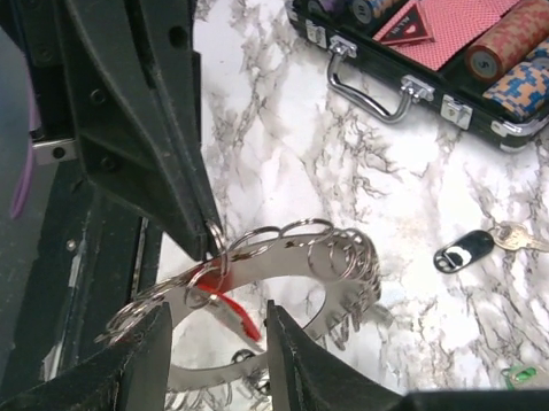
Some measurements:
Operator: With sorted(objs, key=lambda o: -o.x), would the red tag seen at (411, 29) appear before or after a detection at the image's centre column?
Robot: Before
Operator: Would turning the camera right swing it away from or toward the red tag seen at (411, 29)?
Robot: Toward
